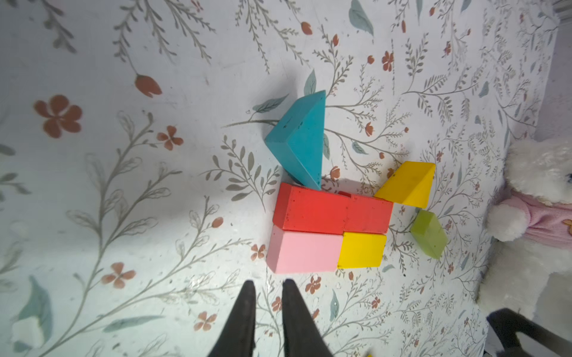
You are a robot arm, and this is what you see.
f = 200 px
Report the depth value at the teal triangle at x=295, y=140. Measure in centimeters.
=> 11 cm
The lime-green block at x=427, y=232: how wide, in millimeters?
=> 35 mm
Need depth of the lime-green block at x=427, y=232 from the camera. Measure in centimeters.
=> 23 cm
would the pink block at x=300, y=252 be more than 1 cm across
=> yep
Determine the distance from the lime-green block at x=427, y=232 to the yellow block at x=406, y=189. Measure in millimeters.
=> 88 mm
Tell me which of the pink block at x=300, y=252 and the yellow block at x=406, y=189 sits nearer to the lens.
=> the pink block
